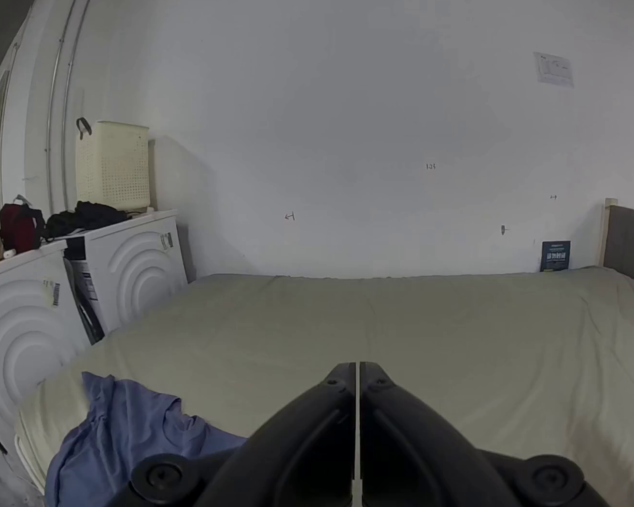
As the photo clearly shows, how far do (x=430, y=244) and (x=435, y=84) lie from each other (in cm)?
72.1

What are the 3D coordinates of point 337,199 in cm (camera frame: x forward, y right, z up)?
(120.9, 8.8, 24.1)

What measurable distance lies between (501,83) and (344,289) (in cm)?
114.8

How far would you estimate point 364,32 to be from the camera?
0.970m

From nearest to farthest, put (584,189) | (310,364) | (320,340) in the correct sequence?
(310,364) → (320,340) → (584,189)

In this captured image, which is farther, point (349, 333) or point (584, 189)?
point (584, 189)

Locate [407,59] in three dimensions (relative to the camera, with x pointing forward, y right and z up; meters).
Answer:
(0.961, 0.367, 0.856)

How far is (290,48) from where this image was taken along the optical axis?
3.533 ft

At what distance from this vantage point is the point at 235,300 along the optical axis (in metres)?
1.016

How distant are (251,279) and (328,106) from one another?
2.797 feet

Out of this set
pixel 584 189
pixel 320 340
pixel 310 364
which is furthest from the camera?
pixel 584 189

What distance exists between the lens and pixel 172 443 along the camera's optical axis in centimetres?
38.8

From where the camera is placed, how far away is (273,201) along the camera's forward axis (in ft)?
4.240

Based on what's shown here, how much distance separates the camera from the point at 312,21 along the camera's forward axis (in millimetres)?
1013

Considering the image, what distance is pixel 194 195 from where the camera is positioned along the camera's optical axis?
140.7 cm

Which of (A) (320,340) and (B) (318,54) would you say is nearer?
(A) (320,340)

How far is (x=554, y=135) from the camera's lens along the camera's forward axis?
0.851 m

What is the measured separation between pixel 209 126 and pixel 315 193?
2.257 ft

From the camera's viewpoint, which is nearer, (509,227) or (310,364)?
(310,364)

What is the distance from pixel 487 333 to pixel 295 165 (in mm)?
1028

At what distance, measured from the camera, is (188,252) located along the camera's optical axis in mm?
1514

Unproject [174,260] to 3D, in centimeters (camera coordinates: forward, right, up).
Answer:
(130.4, -73.6, -3.7)

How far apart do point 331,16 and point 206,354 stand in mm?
1456
